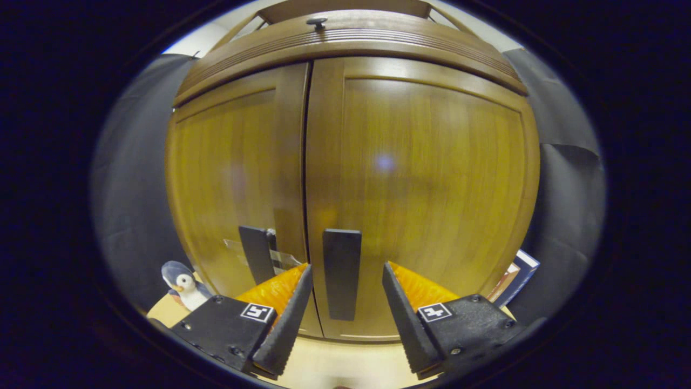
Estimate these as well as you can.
### Estimate how far from the lens the shoe cabinet at x=410, y=162 is. Measure in cm.
approx. 14.0 centimeters

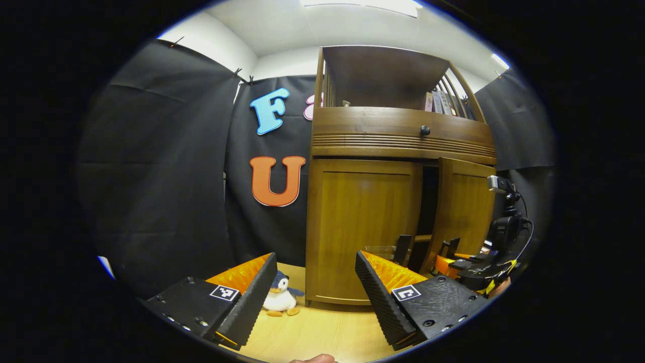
### Estimate how far from the lens the wooden shoe cabinet at x=398, y=141 is. Measure in cm.
approx. 31.5 centimeters

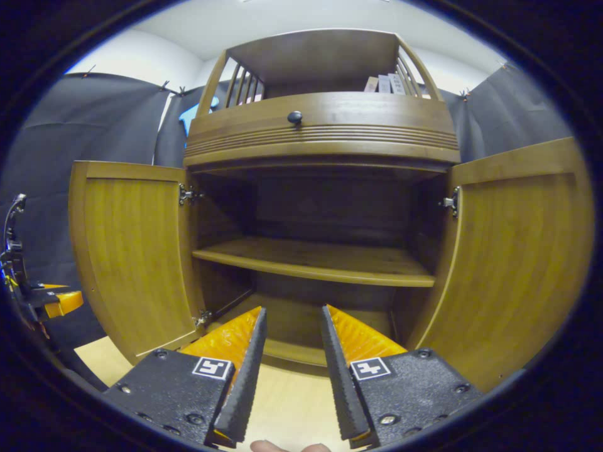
### Estimate how far from the lens the wooden shoe cabinet at x=323, y=125 is. Measure in cm.
approx. 22.8 centimeters

